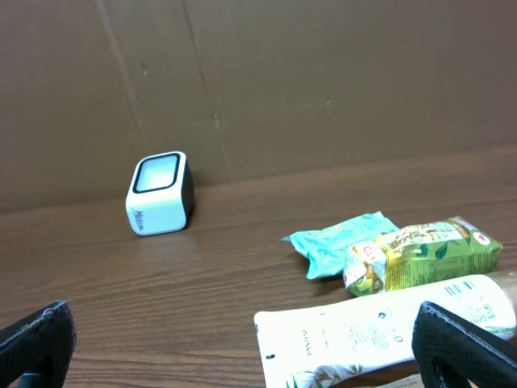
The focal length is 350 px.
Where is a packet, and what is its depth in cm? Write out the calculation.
Pixel: (425, 253)
Opposite edges: (345, 268), (494, 240)
Span in the image = √((494 − 345)² + (268 − 240)²) = 152 px
True span ≈ 13.4 cm
Depth = focal length × true span / span in the image = 350 × 13.4 / 152 = 30.9 cm
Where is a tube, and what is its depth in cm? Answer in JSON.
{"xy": [330, 343], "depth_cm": 26.2}
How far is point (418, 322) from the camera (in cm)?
9.3
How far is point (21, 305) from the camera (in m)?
0.45
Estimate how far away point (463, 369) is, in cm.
7.4
